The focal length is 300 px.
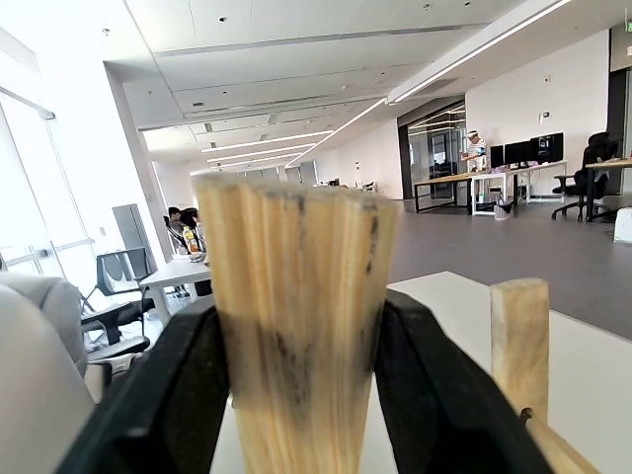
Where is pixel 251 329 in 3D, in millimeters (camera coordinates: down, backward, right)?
(17, -74, -15)

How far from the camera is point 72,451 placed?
0.049m

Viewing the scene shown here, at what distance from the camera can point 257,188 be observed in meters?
0.064

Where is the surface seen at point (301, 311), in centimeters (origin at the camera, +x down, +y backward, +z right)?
(1.2, -7.0, -0.2)

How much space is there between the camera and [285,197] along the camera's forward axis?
0.064 meters

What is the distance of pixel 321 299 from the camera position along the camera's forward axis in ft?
0.225

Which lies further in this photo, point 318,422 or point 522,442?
point 318,422

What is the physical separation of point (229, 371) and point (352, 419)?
0.036 m

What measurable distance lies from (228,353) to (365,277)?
41 mm

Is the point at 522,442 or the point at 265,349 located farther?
the point at 265,349

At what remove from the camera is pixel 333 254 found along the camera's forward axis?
2.61 inches

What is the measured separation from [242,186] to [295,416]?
61 millimetres

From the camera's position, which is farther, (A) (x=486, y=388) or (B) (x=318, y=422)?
(B) (x=318, y=422)

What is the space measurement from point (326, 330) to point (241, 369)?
26 mm

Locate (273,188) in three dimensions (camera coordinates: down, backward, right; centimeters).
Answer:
(-1.6, -6.4, -0.8)

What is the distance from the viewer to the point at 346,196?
6.4 centimetres

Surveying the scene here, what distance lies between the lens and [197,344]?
0.066 metres

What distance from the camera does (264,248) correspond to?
0.217 feet

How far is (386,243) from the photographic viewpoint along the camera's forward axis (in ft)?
0.224

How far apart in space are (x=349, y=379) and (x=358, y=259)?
0.033m
